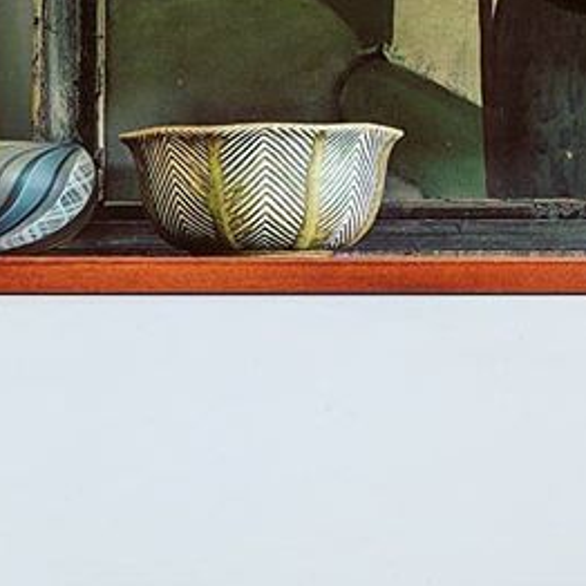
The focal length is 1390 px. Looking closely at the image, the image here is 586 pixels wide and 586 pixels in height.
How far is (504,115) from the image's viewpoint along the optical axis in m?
0.88

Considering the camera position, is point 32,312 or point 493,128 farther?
point 493,128

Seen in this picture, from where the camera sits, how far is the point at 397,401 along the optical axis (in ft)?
2.10

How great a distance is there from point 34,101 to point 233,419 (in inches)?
13.2

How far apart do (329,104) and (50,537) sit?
364 millimetres

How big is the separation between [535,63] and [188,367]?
1.18ft

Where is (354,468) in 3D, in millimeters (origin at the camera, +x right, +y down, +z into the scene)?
(28, 81, 639)

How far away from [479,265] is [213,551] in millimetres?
180

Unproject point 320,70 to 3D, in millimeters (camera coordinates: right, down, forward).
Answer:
(18, -139, 897)

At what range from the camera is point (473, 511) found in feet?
2.08

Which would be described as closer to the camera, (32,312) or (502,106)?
(32,312)

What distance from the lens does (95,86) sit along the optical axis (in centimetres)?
90

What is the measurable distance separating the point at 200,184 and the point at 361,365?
0.15 meters

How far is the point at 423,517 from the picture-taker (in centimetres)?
64

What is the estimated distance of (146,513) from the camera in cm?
65

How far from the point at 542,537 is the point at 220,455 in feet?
0.51

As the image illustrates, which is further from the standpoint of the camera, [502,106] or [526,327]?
[502,106]

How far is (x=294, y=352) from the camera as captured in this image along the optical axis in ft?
2.11

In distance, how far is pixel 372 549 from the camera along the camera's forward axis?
64cm

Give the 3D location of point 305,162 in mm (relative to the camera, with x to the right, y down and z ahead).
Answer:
(7, -66, 721)

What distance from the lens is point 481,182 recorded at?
34.6 inches
